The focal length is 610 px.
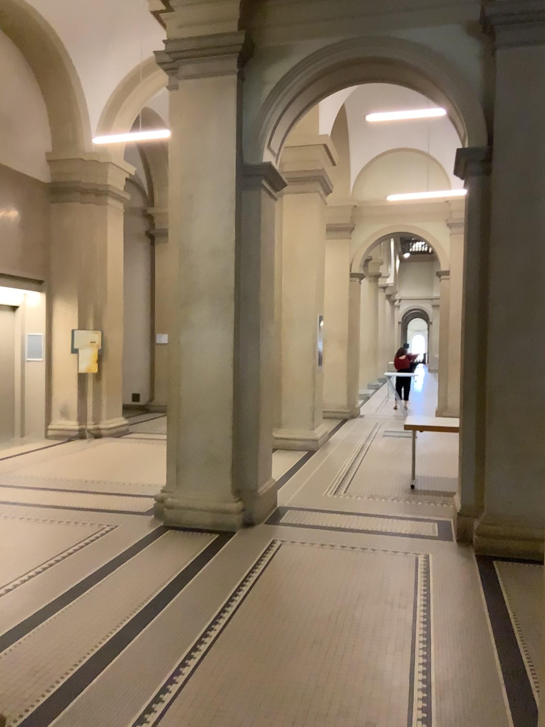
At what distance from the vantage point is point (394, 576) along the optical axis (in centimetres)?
418

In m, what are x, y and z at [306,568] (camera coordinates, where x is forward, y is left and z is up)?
(4.33, -0.25, -1.52)

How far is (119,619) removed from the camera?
351cm

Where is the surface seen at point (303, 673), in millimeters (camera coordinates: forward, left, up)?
(2959, -158, -1549)

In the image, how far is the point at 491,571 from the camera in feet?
14.0

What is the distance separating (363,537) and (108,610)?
2159 mm

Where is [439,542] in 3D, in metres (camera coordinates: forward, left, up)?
(4.83, -1.34, -1.49)

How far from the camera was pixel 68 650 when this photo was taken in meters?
3.15

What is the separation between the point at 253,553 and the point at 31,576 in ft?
5.10

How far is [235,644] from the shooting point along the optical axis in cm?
323

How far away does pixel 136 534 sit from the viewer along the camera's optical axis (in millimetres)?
4949

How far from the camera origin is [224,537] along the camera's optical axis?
4930 millimetres

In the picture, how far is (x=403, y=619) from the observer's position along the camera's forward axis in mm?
3553

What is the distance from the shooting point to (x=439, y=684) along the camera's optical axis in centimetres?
289
